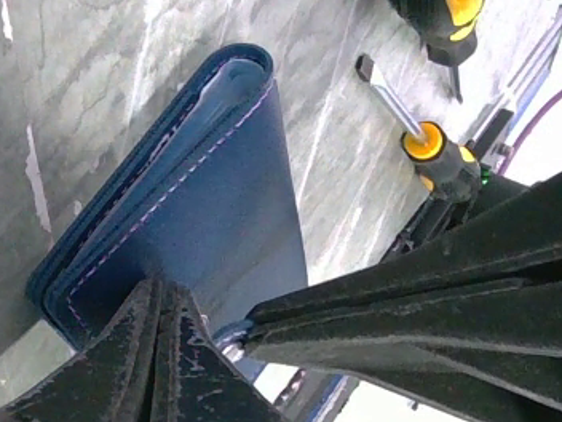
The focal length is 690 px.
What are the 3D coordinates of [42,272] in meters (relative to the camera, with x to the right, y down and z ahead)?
(-0.047, 0.012, 0.131)

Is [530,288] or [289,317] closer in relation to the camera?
[530,288]

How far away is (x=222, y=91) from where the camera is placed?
0.154m

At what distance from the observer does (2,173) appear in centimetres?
11.3

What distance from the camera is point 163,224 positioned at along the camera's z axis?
14.4 centimetres

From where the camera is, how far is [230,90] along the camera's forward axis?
6.14 inches

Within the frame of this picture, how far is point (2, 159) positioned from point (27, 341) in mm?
45

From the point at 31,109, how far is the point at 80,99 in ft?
0.042

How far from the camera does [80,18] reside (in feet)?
0.380

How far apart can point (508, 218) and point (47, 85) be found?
95mm

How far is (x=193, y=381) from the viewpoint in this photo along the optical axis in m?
0.089

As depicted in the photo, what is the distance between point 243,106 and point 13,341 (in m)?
0.070

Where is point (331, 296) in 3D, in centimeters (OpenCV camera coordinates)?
(1.1, 1.9, 15.8)

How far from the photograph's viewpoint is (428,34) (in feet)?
0.813

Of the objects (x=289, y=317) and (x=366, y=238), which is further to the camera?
(x=366, y=238)

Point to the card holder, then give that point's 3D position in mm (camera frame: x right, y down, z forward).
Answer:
[206,195], at (-17, -3, 154)

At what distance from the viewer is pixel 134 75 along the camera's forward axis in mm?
136

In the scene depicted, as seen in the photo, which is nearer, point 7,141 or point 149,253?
point 7,141
